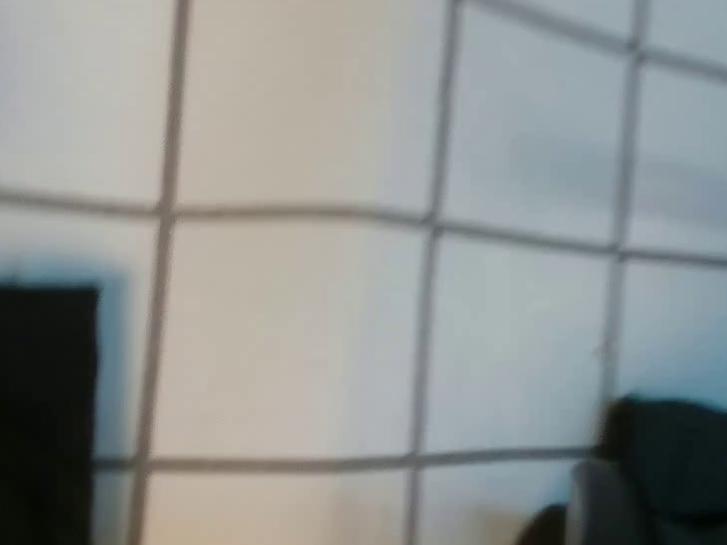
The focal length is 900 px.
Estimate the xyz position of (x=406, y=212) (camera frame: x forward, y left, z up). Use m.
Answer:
(0.142, -0.007, 0.010)

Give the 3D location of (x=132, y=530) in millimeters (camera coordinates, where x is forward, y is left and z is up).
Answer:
(160, 40, -45)

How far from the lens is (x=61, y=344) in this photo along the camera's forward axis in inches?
6.22

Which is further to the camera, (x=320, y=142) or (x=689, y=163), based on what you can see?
(x=689, y=163)

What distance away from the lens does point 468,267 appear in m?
0.146

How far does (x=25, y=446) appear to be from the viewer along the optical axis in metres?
0.156

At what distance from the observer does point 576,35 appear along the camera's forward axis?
159 mm

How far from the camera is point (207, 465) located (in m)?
0.161

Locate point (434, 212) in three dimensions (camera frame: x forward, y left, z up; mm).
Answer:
(144, -11, 10)

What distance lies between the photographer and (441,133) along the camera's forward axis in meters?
0.147

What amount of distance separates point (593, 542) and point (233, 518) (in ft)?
0.270

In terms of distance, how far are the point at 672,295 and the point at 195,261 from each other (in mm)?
87

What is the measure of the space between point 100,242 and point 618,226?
0.090m

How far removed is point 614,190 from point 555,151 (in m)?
0.014

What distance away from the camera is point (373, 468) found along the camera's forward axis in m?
0.137

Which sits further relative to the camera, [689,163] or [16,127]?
[689,163]

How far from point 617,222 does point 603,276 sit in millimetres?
11

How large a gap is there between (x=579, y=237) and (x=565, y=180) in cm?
1.0

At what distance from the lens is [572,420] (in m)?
0.153

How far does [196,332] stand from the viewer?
16.1cm

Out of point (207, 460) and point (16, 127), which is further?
point (207, 460)
